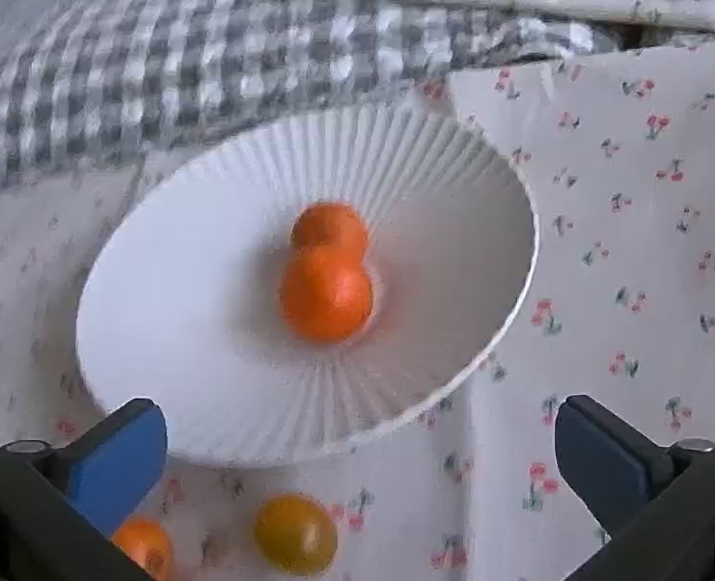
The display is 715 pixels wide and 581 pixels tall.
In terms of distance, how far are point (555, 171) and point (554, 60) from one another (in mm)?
78

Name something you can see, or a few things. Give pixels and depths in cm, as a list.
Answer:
- white ribbed ceramic bowl (187, 263): 35.6 cm

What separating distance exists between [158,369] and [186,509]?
62 millimetres

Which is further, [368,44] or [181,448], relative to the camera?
[368,44]

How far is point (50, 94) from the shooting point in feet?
1.592

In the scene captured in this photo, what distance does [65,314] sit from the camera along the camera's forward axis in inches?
15.13

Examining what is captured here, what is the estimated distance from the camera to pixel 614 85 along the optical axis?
364 mm

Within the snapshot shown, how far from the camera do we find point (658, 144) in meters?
0.336

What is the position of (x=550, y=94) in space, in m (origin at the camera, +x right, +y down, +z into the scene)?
(0.107, -0.107, 0.378)

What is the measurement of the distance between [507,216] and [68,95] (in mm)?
345

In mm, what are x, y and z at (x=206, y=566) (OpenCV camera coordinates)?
(-59, 108, 263)

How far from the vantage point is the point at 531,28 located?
39.4cm

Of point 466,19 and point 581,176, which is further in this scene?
point 466,19

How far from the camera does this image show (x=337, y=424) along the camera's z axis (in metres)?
0.255

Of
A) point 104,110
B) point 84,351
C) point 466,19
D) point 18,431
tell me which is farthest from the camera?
point 104,110

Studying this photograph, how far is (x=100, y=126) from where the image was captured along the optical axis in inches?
18.48

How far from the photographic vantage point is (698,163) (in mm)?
314

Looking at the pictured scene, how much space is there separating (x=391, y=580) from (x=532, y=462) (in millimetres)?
67
